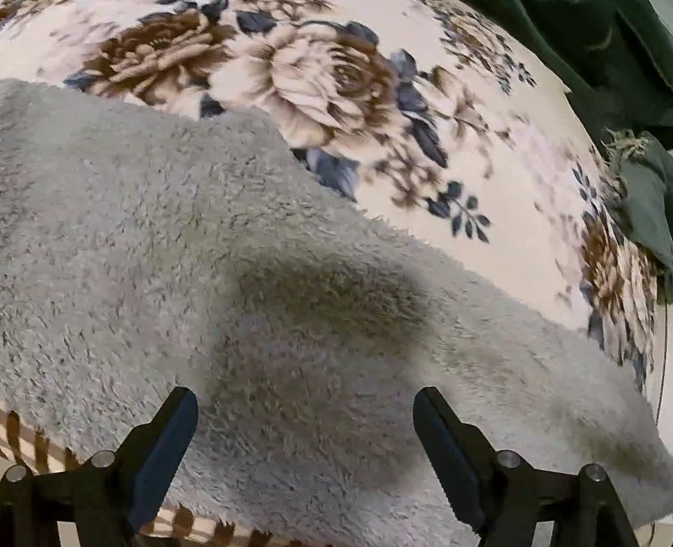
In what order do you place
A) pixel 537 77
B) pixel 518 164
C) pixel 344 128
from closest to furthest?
1. pixel 344 128
2. pixel 518 164
3. pixel 537 77

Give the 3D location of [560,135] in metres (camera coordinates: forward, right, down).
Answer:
(0.407, 0.353, -0.220)

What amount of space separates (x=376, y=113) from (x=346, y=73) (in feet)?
0.19

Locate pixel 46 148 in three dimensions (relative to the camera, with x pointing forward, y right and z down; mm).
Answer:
(155, -195, -93)

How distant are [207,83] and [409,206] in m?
0.21

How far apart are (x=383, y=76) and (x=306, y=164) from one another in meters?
0.16

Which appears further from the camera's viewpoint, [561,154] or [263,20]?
[561,154]

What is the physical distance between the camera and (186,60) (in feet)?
0.84

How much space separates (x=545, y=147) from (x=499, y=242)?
212 mm

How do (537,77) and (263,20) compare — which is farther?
(537,77)

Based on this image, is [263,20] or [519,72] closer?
[263,20]

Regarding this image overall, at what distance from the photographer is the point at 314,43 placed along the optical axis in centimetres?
30.6

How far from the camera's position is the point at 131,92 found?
0.23m

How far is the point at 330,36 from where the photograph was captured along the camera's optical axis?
1.035ft

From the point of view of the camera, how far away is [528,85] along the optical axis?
0.41m

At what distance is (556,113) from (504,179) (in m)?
0.26

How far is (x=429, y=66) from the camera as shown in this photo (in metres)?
0.34

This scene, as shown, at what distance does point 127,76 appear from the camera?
232 mm

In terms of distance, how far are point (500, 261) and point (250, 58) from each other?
1.033 ft

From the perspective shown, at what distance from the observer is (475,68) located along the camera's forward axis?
1.226 feet

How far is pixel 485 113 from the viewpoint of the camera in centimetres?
35.2

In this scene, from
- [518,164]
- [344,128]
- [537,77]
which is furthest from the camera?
[537,77]

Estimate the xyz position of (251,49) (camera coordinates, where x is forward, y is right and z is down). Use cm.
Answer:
(28.1, -8.0, -23.2)
